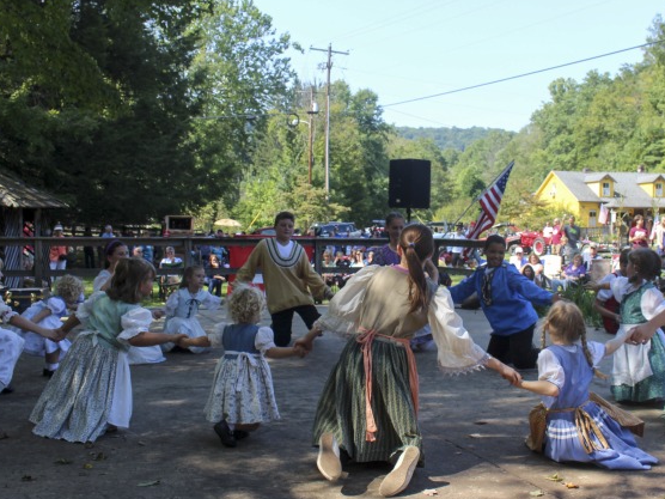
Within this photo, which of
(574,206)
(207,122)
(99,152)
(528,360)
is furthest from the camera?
(574,206)

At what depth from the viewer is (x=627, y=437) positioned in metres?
5.61

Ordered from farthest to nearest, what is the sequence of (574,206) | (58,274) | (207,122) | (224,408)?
1. (574,206)
2. (207,122)
3. (58,274)
4. (224,408)

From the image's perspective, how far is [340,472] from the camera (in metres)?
5.09

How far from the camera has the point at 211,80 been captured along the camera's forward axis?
55.4m

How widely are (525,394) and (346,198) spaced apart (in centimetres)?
5362

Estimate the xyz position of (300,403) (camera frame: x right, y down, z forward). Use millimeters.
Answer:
(-274, 1348, 7418)

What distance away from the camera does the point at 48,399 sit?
20.9ft

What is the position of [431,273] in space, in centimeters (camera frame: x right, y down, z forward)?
(68, 16, 576)

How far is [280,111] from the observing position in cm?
6817

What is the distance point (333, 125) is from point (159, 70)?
127 ft

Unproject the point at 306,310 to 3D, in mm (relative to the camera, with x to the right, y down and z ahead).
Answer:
(-293, 704, 9781)

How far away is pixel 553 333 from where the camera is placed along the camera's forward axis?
18.4 ft

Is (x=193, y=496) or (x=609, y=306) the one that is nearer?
(x=193, y=496)

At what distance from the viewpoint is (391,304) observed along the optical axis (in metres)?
5.33

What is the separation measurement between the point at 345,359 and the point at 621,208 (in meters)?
44.7

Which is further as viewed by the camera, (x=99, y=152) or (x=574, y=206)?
(x=574, y=206)

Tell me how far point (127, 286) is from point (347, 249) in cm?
2508

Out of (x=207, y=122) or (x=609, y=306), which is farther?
(x=207, y=122)

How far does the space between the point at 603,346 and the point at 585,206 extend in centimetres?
7360

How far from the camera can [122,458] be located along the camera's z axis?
5.75 m

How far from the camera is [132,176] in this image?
2919cm

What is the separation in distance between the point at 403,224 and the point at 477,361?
455 centimetres
